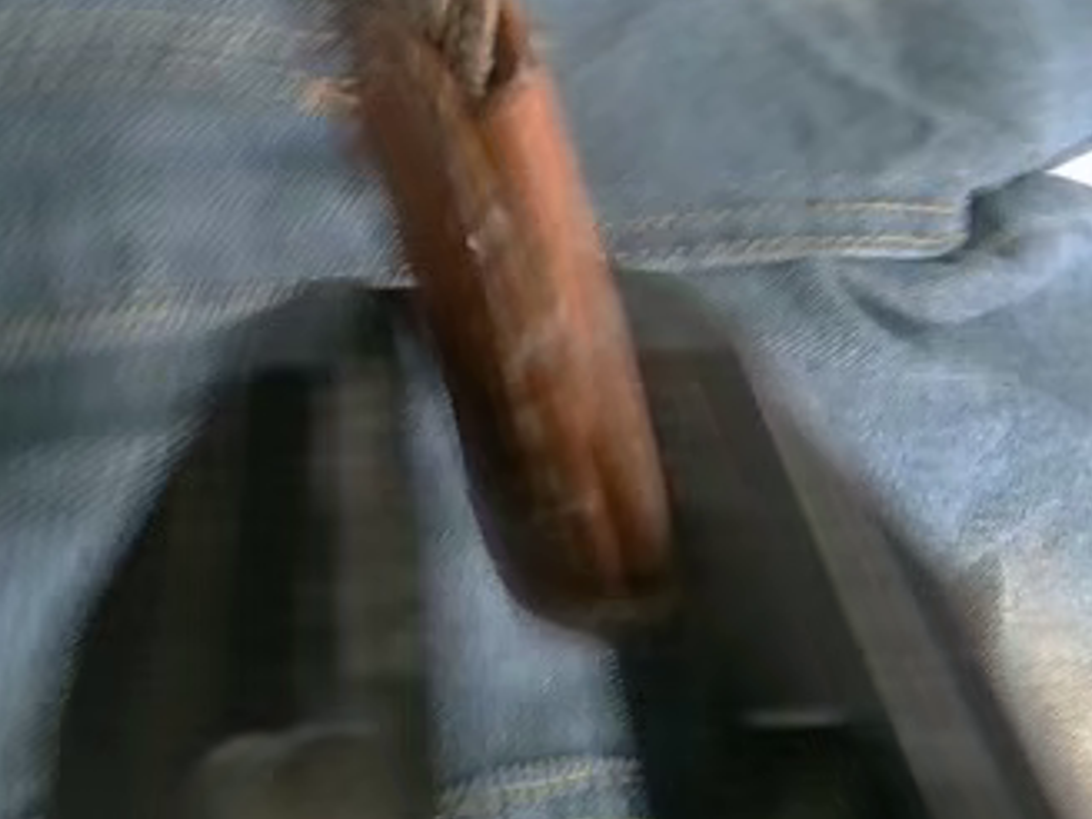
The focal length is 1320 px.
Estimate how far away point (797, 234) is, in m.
0.24
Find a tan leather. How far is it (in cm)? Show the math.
Location: (494, 214)
Edge pixels: (448, 71), (611, 613)
Size in the image = sqrt((611 - 448)^2 + (613 - 71)^2) = 566 px
Real size ≈ 2.9 cm
Depth = focal length * real size / size in the image = 1320 * 2.9 / 566 = 6.8 cm
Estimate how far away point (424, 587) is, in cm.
6.5
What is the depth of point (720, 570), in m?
0.06
